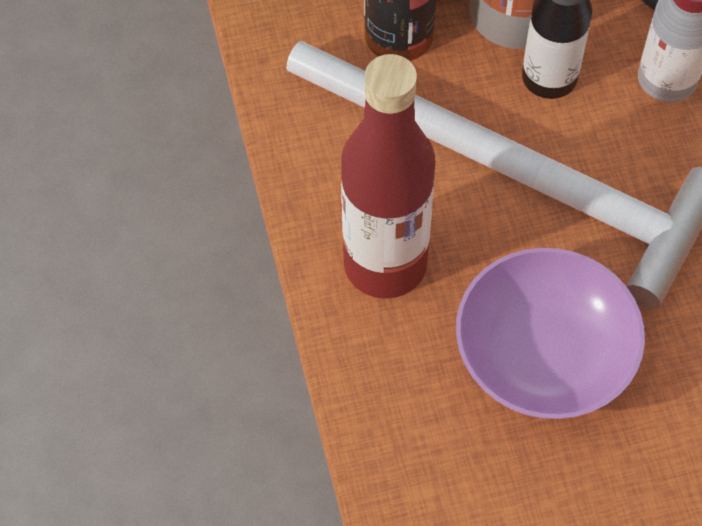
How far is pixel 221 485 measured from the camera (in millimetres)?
1773

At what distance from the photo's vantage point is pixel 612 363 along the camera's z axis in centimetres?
103.0

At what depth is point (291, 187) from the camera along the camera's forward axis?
111.1cm

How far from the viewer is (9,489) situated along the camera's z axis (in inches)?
69.76

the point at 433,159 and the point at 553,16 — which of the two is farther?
the point at 553,16

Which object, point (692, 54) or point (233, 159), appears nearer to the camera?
point (692, 54)

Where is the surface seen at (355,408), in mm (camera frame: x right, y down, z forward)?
(3, 99, 1029)

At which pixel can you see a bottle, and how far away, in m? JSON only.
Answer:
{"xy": [387, 186], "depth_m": 0.938}

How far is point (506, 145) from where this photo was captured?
1.096 meters

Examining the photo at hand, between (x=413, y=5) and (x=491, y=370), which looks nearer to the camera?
(x=491, y=370)

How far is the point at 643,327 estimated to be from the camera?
101.9 cm

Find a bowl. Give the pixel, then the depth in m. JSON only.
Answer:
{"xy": [550, 333], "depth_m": 1.050}

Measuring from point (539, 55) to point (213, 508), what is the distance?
842mm

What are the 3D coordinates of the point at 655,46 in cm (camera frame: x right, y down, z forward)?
(22.2, -15.8, 109.9)

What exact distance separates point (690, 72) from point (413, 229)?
0.881ft

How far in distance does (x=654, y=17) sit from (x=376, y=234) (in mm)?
277

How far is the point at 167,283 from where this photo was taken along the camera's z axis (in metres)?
1.897

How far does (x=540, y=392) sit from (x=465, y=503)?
0.309ft

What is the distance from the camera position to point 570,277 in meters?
1.054
